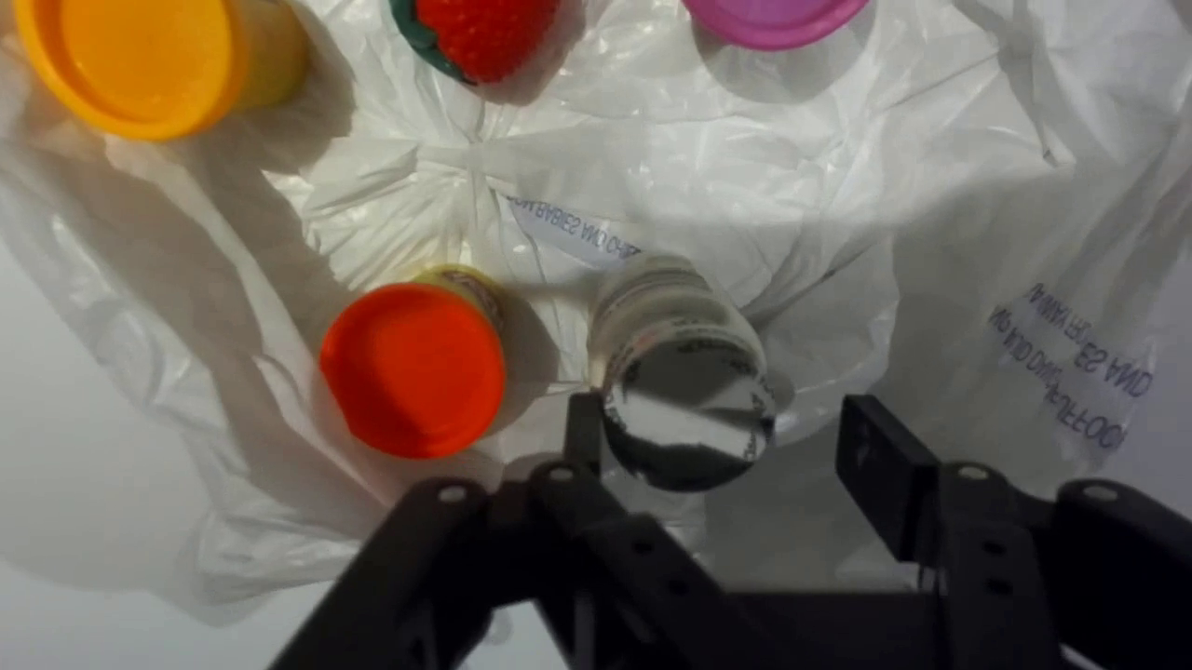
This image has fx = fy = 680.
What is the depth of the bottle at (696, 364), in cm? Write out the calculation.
True span ≈ 3.8 cm
Edges: (601, 394), (761, 344)
Span in the image = √((761 - 601)² + (394 - 344)²) = 168 px
Distance from the camera = focal length × true span / span in the image = 680 × 3.8 / 168 = 15.4 cm
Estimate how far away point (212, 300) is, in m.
0.172
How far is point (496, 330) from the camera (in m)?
0.209
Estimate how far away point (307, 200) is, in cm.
22.1
